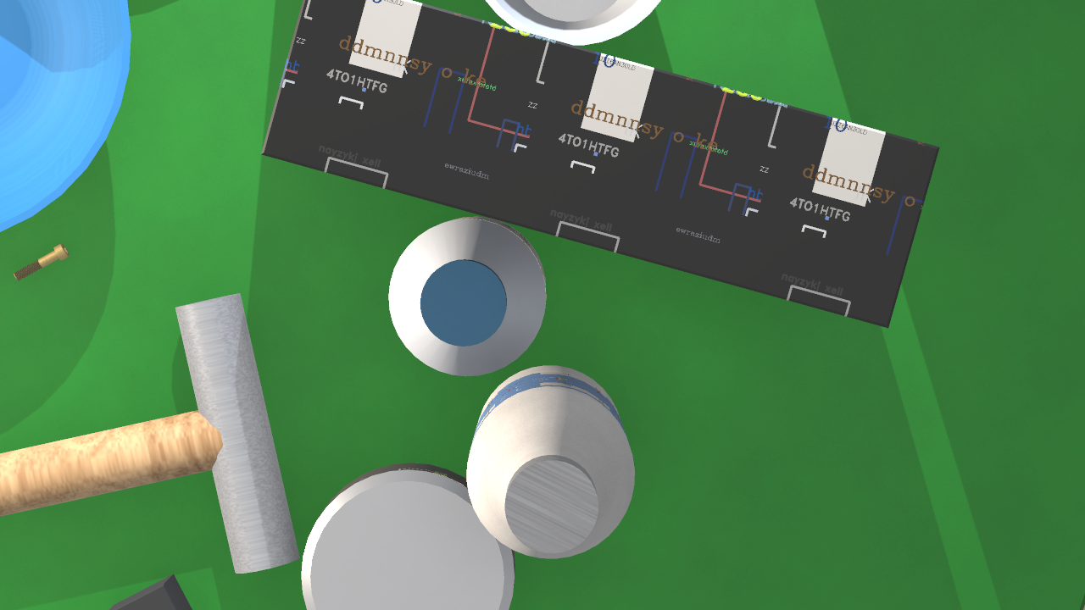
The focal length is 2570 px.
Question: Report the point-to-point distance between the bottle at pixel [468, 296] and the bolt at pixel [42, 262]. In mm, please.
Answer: Roughly 234 mm in a straight line.

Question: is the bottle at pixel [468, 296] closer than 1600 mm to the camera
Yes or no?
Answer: Yes

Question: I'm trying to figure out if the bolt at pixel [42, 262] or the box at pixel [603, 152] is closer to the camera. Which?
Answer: The box is closer to the camera.

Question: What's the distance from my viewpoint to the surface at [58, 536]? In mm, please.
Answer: Maybe 1056 mm.

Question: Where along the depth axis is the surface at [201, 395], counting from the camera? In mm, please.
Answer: Close to 1031 mm.

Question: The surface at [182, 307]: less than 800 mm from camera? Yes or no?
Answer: No

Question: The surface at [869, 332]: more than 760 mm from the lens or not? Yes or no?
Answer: Yes

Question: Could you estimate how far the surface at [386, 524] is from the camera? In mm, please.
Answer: About 1020 mm from the camera.

